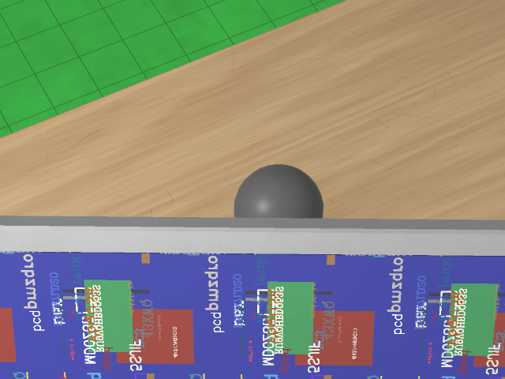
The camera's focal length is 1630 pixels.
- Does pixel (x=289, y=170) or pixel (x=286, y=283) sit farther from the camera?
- Pixel (x=289, y=170).
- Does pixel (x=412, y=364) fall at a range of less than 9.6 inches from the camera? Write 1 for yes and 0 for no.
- 0
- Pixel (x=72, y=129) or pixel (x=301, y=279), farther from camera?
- Pixel (x=72, y=129).
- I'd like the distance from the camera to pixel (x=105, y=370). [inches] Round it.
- About 21 inches.
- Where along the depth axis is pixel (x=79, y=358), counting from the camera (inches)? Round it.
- About 21 inches.
